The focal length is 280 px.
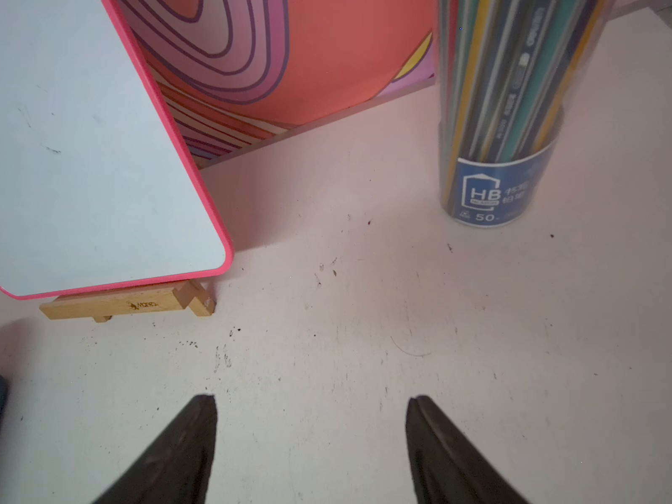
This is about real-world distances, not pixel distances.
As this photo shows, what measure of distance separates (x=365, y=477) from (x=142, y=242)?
0.775ft

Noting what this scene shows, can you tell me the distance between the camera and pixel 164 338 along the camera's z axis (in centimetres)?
27.7

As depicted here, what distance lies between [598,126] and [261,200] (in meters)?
0.310

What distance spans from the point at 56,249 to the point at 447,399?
1.172 feet

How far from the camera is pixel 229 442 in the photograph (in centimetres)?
21.7

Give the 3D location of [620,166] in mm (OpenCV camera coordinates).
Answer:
(208, -59, 222)

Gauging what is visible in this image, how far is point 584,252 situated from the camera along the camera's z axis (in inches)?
8.08

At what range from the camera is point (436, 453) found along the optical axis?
2.96 inches

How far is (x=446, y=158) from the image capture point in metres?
0.198

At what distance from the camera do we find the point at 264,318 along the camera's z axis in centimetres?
25.3

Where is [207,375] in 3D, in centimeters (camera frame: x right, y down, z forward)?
(-11.7, 10.3, 24.7)

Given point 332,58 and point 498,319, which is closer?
point 498,319

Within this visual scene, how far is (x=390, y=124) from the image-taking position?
0.310 metres

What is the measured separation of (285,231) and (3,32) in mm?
225

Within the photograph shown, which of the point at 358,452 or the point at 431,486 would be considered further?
the point at 358,452

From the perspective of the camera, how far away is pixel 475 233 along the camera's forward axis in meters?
0.233

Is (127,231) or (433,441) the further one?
(127,231)

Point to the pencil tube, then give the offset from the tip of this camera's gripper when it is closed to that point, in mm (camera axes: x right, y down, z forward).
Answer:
(501, 109), offset (89, -118, 53)
